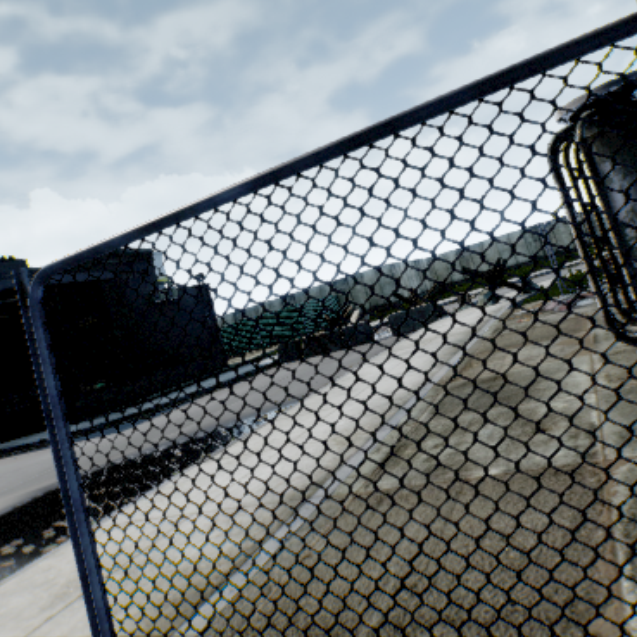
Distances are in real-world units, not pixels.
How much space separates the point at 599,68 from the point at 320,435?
629 cm

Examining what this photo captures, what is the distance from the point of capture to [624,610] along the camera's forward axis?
8.32ft

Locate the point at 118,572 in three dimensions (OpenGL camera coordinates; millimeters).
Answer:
(-1608, -1986, -4796)

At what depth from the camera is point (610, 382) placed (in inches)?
234

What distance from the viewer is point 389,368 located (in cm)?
1177

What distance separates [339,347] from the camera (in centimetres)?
2249

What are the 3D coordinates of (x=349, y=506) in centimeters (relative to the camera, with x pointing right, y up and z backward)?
(25, -146, -468)

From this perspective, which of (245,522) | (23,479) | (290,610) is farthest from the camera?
(23,479)

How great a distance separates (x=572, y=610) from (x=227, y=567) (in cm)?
243

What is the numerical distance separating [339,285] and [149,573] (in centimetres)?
3902

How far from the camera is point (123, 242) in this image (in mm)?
2590

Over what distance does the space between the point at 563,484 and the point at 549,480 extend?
126 millimetres

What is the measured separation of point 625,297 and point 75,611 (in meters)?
6.62

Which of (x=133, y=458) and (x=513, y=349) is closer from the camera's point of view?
(x=513, y=349)

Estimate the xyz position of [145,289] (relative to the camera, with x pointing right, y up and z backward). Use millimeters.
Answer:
(-8764, 1687, -28190)

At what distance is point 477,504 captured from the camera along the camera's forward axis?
399cm

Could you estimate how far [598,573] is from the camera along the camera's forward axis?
112 inches

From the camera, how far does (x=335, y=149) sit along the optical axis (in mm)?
2065

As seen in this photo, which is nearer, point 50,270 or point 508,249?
point 50,270

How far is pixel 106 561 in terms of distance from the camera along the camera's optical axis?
513 centimetres

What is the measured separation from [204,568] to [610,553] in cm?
274

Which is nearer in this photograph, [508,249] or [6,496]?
[6,496]

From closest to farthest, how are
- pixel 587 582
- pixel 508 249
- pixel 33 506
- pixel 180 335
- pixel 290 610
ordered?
pixel 587 582, pixel 290 610, pixel 33 506, pixel 180 335, pixel 508 249
